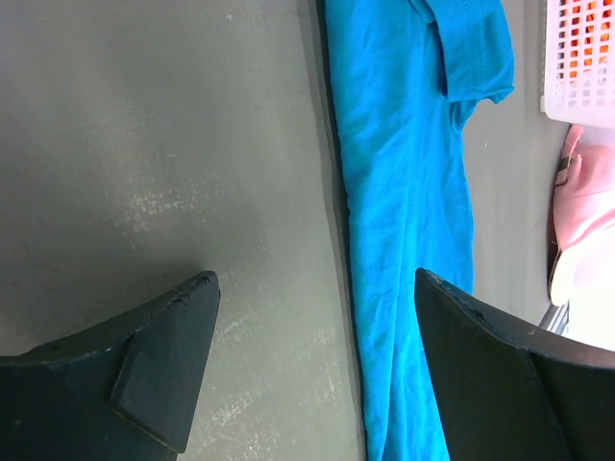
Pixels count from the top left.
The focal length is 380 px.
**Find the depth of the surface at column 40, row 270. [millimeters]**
Its depth is about 111 millimeters.

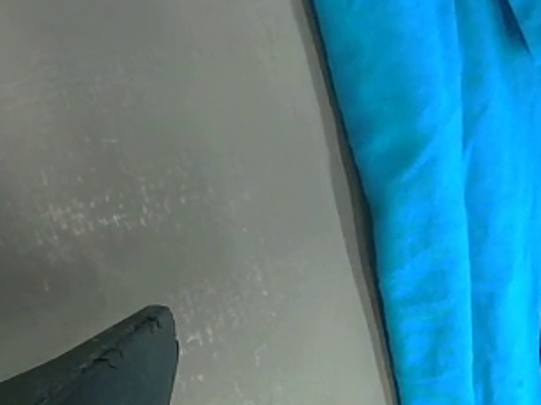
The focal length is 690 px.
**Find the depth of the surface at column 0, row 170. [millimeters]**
Its depth is about 148 millimeters.

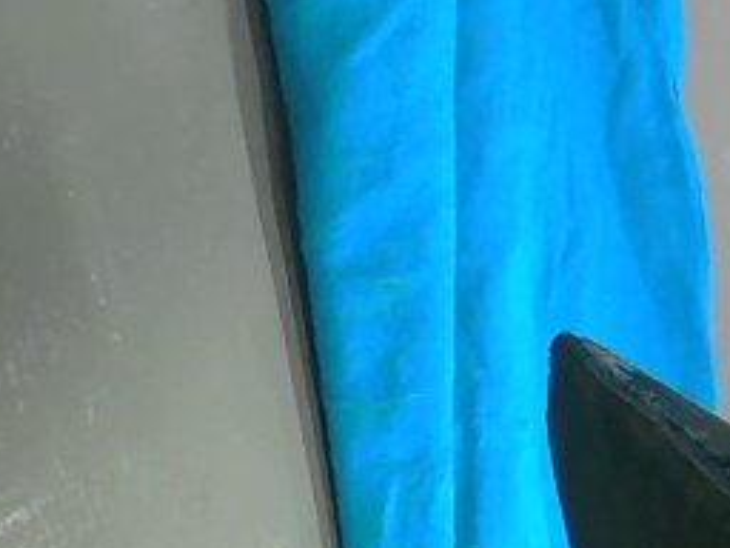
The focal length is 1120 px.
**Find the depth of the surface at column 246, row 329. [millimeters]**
Its depth is about 203 millimeters.

